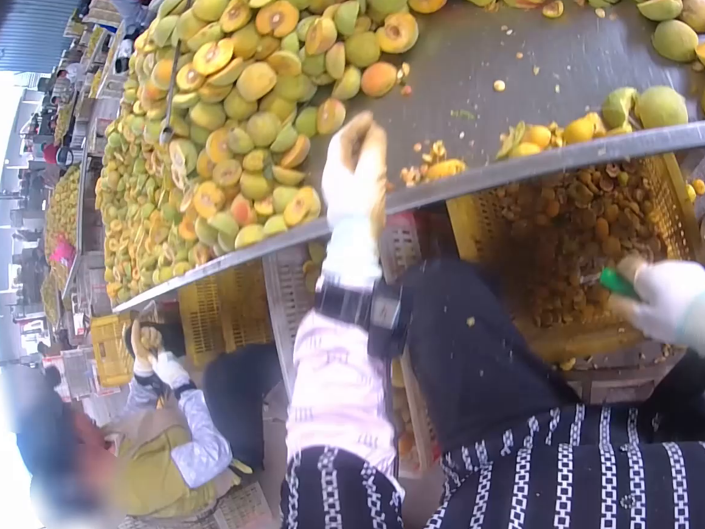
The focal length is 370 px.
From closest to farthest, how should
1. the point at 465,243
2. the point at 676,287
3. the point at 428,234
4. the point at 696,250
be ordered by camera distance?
the point at 676,287 < the point at 696,250 < the point at 465,243 < the point at 428,234

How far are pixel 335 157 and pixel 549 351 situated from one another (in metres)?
0.383

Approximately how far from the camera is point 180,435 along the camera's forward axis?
0.867 metres

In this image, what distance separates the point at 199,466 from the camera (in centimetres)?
77.2

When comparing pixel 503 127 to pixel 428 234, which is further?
pixel 428 234

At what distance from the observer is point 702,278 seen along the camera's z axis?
0.726 ft

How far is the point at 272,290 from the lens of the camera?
868mm

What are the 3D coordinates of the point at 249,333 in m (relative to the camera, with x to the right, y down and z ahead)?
(-0.369, 0.231, 1.261)

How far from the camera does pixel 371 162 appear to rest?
353 mm

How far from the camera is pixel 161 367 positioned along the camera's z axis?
3.123 feet

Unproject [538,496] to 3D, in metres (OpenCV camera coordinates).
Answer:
(0.122, 0.163, 0.200)

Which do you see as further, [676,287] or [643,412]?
[643,412]

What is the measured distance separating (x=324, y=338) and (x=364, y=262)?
0.080m

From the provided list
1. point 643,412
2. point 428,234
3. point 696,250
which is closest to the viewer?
point 643,412

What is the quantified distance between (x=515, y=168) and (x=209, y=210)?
1.693 ft

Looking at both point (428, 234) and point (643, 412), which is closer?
point (643, 412)

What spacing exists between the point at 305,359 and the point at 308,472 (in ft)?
0.353

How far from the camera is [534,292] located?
2.347 feet

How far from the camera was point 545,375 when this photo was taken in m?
0.397

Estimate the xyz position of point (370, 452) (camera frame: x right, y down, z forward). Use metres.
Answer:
(0.010, 0.155, 0.283)

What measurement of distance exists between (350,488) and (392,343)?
13.4 centimetres

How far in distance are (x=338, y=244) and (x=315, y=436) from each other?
0.179m

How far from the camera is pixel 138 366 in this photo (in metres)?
1.019
